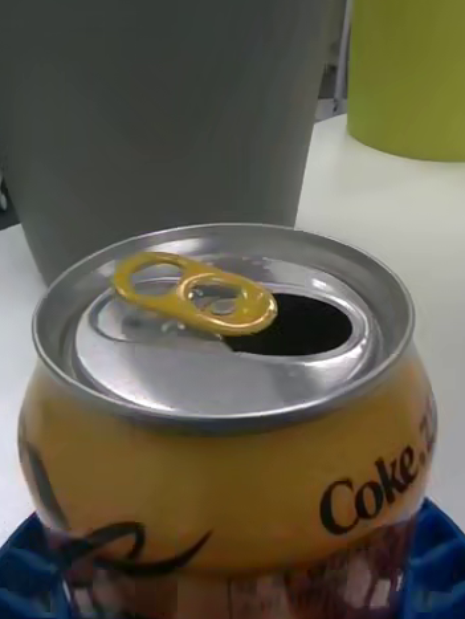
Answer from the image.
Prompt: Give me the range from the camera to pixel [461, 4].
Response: 38.0 centimeters

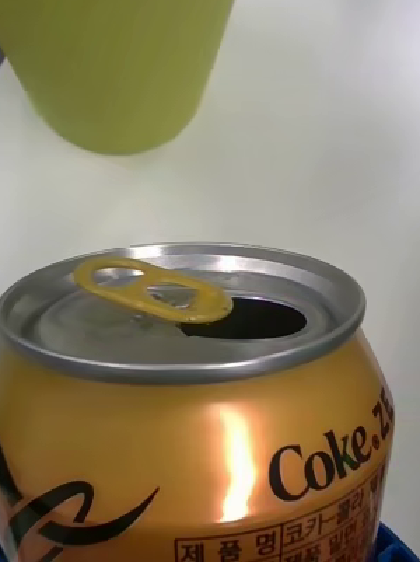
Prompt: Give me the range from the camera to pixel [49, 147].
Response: 49.3 centimeters

